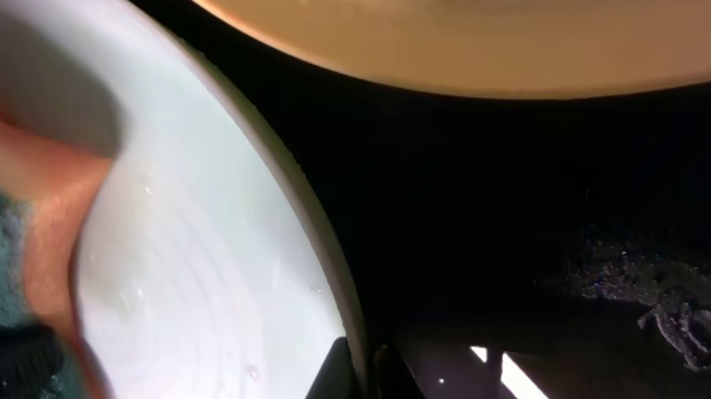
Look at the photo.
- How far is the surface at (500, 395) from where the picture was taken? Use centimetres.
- 10.0 centimetres
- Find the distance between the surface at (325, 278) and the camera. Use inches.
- 3.8 inches
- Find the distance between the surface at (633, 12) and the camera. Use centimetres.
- 7.1 centimetres
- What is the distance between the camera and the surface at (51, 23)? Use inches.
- 4.1 inches
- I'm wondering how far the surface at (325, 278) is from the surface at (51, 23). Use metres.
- 0.086 metres
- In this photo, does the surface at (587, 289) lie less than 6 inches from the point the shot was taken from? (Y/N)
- Y
